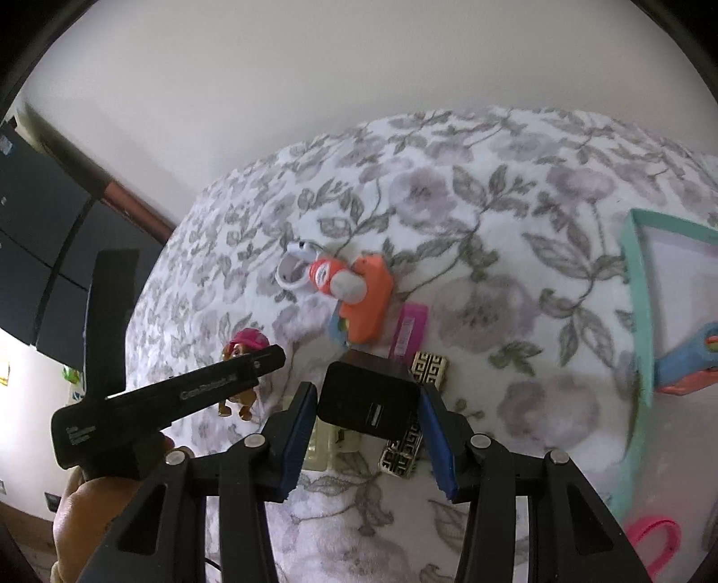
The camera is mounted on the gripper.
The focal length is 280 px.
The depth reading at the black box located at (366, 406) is twelve centimetres.
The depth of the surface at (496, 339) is seventeen centimetres.
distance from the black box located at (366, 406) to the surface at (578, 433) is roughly thirteen centimetres
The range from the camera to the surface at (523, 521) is eleven centimetres.
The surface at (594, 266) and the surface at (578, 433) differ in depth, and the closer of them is the surface at (578, 433).
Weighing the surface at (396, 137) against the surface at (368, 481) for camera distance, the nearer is the surface at (368, 481).
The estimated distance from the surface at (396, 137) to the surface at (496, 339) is twenty-nine centimetres.
